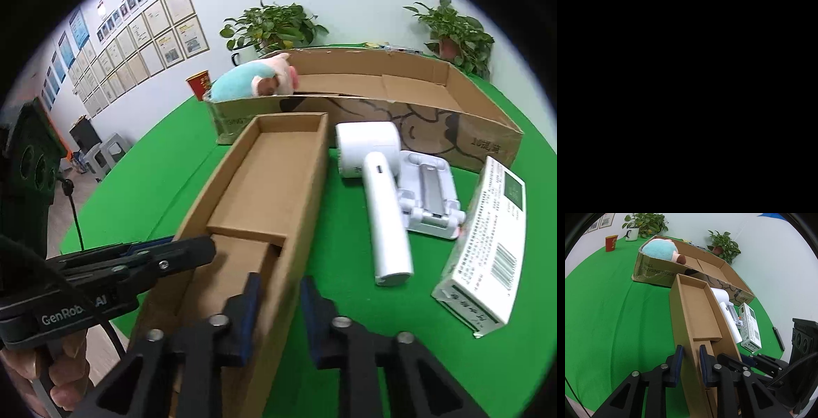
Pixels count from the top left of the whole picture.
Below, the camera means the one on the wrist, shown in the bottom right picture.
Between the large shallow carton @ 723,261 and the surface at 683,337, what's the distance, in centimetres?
Somewhere around 60 cm.

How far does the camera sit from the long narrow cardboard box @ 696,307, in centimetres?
I'd say 19 cm.

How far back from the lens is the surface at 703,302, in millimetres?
210 mm or so.

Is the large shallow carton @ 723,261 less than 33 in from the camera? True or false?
true

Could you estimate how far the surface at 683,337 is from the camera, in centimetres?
I'd say 14 cm.

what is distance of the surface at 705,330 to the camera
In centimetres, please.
Its depth is about 17 cm.

